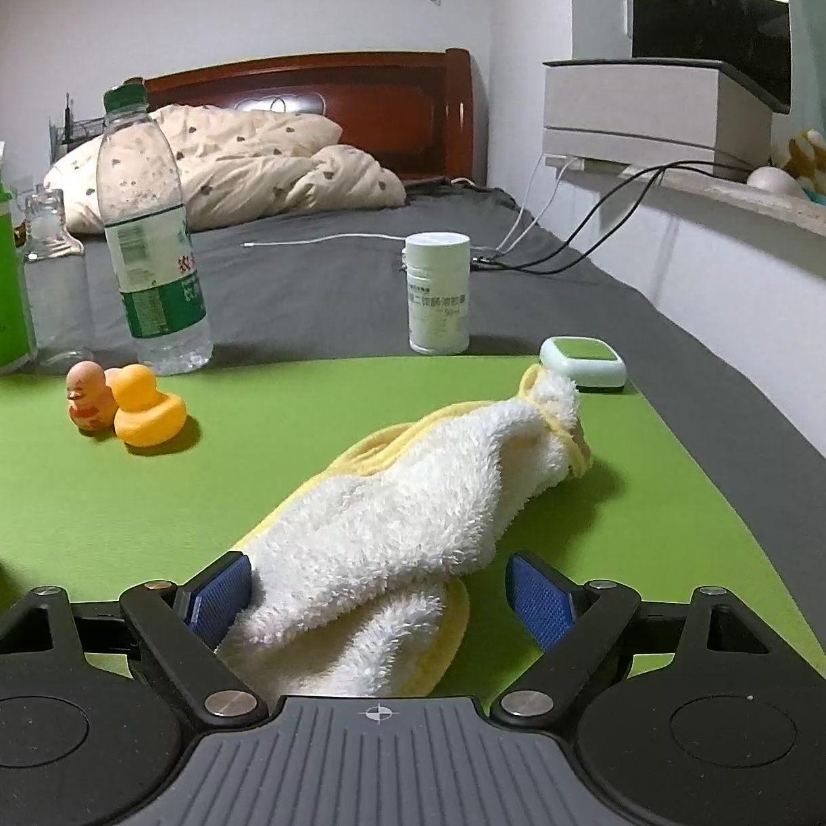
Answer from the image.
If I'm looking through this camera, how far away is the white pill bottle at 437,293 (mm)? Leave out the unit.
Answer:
344
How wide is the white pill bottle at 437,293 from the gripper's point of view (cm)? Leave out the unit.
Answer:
4.5
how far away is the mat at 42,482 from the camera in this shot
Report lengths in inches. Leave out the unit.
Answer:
9.6
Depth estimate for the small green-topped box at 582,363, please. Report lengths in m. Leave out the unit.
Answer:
0.303
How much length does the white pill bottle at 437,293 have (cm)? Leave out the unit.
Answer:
9.0
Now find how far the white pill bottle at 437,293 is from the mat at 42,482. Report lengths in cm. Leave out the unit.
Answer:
28.5
